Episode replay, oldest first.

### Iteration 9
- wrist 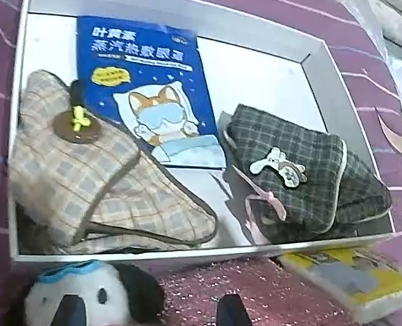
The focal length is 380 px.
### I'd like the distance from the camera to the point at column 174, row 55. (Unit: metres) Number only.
0.282

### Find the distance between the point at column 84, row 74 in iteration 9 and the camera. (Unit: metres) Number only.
0.239

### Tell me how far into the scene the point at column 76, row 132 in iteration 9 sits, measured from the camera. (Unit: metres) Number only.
0.173


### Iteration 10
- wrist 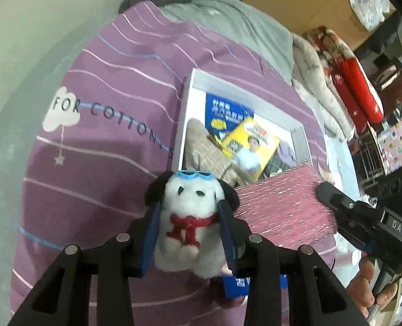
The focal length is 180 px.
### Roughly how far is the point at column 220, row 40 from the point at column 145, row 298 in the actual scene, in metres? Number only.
0.448

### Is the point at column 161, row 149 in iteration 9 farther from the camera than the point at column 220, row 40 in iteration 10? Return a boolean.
False

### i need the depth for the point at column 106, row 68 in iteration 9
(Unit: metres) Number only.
0.248

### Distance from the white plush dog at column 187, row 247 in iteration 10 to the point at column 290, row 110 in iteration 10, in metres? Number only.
0.369

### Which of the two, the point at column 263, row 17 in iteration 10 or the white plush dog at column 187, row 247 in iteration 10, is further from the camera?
point at column 263, row 17 in iteration 10

